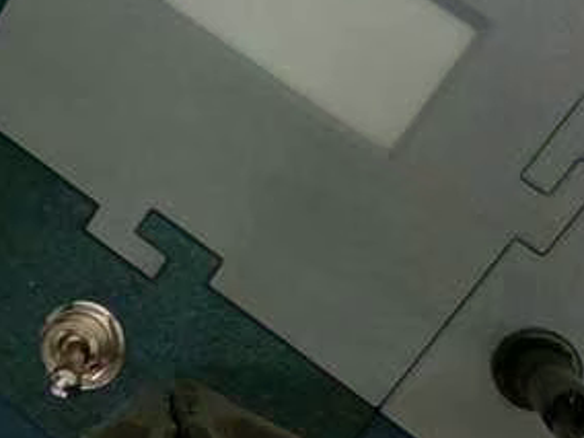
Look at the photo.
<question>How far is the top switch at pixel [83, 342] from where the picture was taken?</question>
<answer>Roughly 6.4 in.</answer>
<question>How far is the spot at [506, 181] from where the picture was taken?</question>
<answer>Roughly 6.3 in.</answer>
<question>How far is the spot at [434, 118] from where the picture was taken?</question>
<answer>Roughly 6.3 in.</answer>
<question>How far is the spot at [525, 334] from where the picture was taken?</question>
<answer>Roughly 6.2 in.</answer>
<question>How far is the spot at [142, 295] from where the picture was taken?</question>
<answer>Roughly 6.4 in.</answer>
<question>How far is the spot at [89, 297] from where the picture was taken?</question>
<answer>Roughly 6.5 in.</answer>
